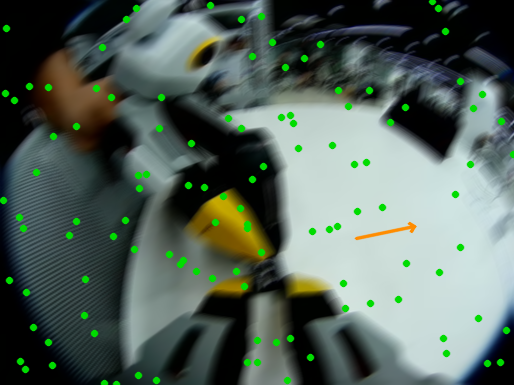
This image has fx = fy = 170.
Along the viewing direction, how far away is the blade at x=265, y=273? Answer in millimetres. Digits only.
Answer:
111
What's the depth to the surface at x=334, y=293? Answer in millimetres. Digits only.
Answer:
109
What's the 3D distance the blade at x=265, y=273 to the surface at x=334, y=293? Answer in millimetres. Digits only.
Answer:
59
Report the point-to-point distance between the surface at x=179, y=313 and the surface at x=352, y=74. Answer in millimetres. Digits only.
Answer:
5568
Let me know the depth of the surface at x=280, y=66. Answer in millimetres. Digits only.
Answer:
3540
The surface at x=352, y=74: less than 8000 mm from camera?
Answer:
Yep.
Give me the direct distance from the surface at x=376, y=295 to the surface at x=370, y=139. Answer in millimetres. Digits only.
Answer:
297
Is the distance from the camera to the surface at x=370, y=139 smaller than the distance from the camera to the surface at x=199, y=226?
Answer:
Nope.
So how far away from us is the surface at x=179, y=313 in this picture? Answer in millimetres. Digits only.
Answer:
102
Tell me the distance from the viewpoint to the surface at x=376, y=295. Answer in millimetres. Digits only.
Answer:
100
